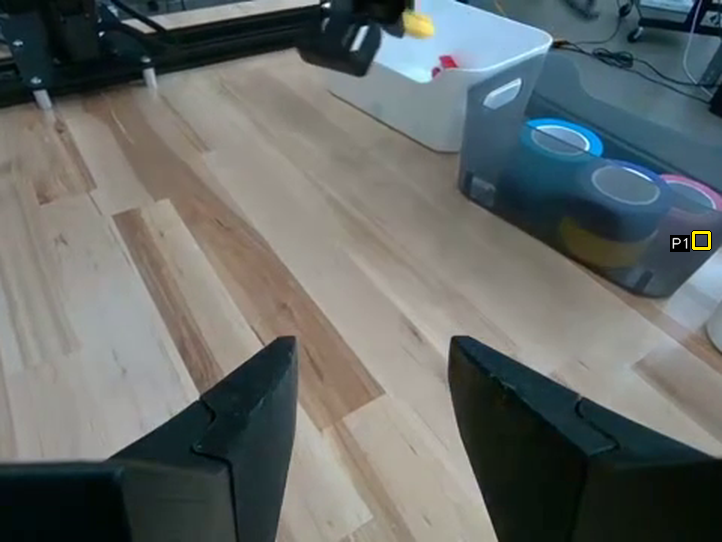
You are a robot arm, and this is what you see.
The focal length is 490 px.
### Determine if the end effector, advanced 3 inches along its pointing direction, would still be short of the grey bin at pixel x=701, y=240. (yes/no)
Yes

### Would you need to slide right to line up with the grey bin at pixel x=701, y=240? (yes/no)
Yes

